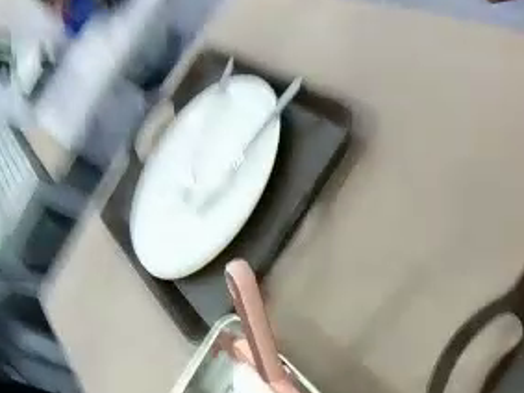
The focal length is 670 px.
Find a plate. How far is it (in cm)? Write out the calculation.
Position in the image: (174, 232)
Endpoints: (148, 270), (264, 80)
Apparent size = √((264 - 148)² + (270 - 80)²) = 223 px
Physical size ≈ 26.6 cm
Distance = focal length × physical size / apparent size = 670 × 26.6 / 223 = 79.9 cm
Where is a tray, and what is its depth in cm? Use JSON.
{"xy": [315, 125], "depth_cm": 70.0}
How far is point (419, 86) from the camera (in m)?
0.619
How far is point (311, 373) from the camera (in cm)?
58.0
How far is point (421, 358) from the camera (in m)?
0.506
